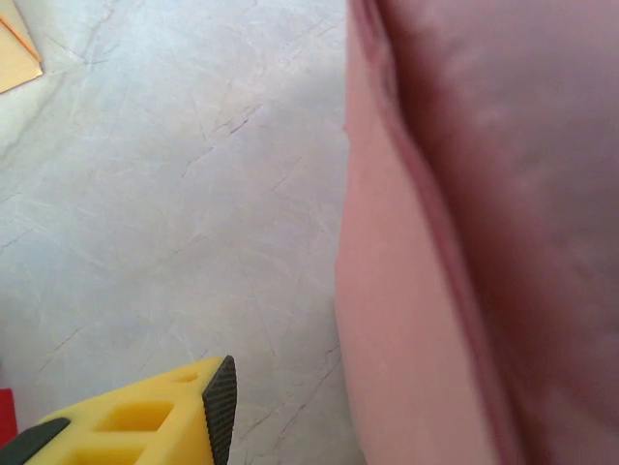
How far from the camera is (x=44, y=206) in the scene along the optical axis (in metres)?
0.134

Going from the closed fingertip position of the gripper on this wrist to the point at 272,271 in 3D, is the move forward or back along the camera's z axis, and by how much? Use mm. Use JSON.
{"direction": "forward", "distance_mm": 30}

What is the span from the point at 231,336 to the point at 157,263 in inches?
1.38

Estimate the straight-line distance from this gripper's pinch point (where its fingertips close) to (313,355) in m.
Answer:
0.023

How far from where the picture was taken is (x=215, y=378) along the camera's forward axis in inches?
3.01

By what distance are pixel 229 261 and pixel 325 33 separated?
0.097 metres

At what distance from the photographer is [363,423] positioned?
4.25 inches

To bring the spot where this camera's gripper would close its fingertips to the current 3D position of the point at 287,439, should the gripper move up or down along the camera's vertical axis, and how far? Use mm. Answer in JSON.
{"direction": "down", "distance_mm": 24}

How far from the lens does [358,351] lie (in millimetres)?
107

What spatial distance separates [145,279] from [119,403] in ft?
0.204

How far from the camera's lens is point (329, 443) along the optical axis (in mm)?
108

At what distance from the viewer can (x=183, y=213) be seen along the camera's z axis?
0.428 ft

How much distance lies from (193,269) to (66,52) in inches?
4.29

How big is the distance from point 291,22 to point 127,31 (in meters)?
0.068

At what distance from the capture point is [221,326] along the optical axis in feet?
0.391

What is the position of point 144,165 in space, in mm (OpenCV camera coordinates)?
(-58, -25, 137)

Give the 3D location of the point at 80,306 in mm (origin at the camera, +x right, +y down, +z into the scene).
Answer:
(-73, 24, 123)

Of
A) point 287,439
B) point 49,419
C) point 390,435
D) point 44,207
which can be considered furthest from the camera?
point 44,207

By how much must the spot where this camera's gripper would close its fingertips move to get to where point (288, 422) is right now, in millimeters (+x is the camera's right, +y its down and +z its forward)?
(-5, 20, 17)

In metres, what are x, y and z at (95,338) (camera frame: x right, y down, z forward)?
(-0.067, 0.033, 0.120)

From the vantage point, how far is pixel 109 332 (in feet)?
0.395

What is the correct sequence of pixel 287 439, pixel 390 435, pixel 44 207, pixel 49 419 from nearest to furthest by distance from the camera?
1. pixel 49 419
2. pixel 390 435
3. pixel 287 439
4. pixel 44 207

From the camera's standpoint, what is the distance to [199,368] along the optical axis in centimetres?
8.2

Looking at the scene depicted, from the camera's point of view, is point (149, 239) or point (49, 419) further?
point (149, 239)

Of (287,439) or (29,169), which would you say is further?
(29,169)
